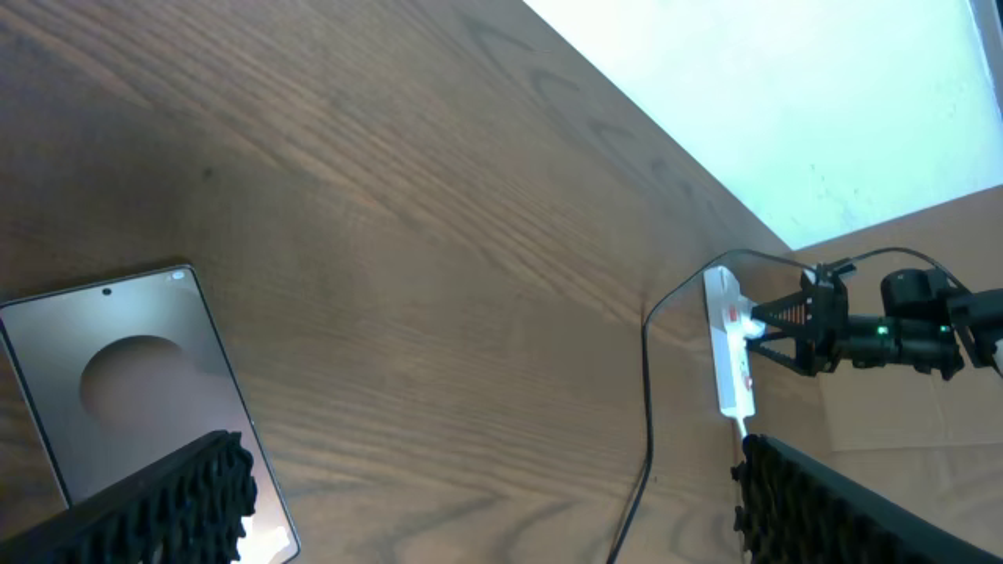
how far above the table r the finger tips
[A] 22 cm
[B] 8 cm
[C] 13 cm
[A] 22 cm
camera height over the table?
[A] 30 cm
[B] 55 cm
[A] 30 cm
